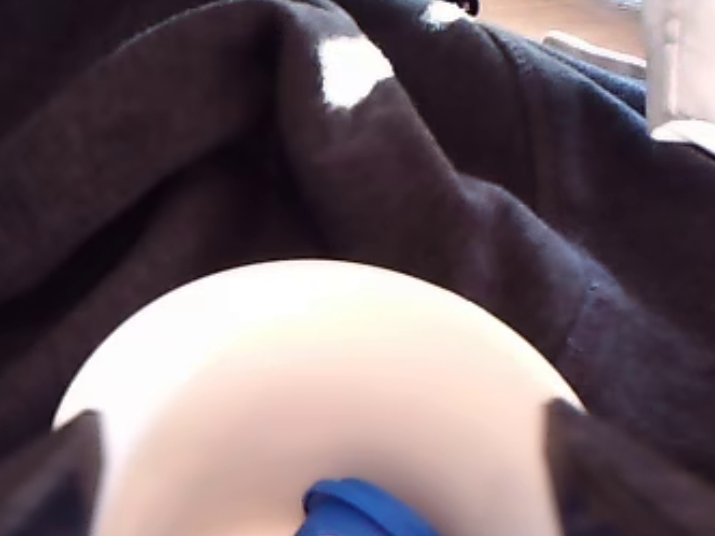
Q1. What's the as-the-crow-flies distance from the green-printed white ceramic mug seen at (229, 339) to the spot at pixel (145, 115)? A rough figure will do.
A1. 9 cm

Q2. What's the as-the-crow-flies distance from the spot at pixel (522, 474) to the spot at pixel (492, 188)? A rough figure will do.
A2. 12 cm

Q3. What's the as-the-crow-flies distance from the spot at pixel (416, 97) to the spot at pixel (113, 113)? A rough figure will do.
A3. 9 cm

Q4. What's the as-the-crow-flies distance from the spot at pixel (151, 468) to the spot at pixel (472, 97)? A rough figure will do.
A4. 17 cm

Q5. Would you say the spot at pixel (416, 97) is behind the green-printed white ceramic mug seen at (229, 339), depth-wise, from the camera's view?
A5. yes

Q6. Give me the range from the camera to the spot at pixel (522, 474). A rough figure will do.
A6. 15 cm

